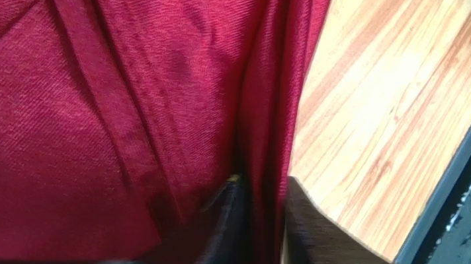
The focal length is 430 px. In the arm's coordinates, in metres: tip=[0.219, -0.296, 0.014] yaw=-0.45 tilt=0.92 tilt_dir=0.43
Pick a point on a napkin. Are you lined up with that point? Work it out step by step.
Napkin: at (33, 90)
Spot straight below the gripper: (247, 182)
Gap right in the image: about -0.067 m
Gap up in the image: about 0.038 m
Image right, in the arm's axes = (cos(yaw), sin(yaw)) = (cos(-0.45), sin(-0.45)) = (0.900, -0.435)
Image up, in the arm's axes = (-sin(yaw), cos(yaw)) = (0.435, 0.900)
Move = gap right * image right + gap up * image up = -0.067 * (0.900, -0.435) + 0.038 * (0.435, 0.900) = (-0.044, 0.063) m
Target = tip + move = (0.219, -0.296) + (-0.044, 0.063) = (0.175, -0.233) m
Length of the move = sqrt((-0.044)^2 + 0.063^2) = 0.077 m
Lined up (within 0.02 m)? 0.077 >= 0.02, so no
